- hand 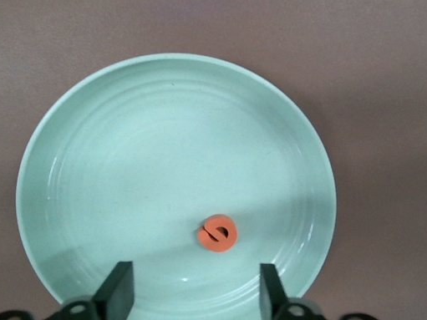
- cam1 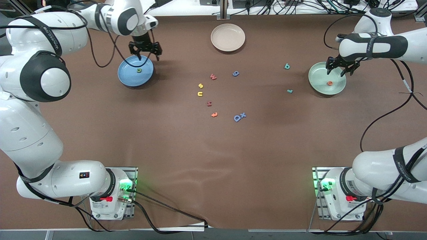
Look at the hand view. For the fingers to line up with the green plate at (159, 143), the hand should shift 28 millimeters to the left.
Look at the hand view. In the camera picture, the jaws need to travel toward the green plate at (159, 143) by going up.
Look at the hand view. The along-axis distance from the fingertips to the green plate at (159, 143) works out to 57 millimeters.
